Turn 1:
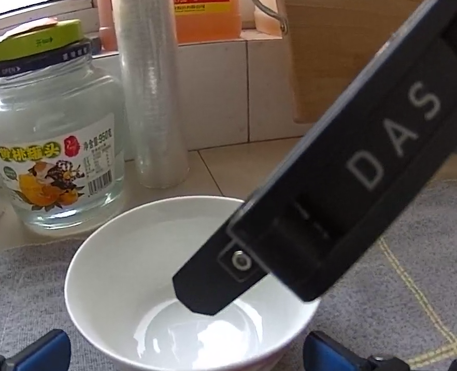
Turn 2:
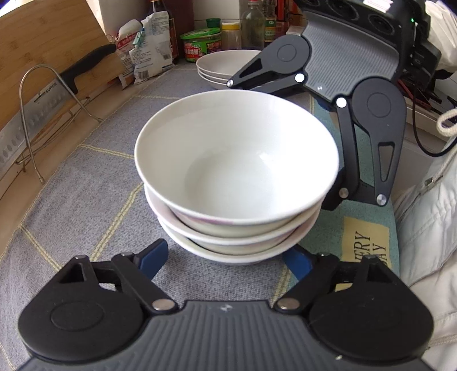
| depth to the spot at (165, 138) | 13 centimetres. |
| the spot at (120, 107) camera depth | 33 centimetres. |
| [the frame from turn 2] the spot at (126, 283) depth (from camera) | 7 centimetres. |
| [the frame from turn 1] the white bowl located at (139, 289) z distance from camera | 19 centimetres. |
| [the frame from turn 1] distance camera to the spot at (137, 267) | 19 centimetres. |
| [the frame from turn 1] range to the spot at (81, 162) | 25 centimetres. |
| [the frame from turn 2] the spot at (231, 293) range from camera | 14 centimetres. |
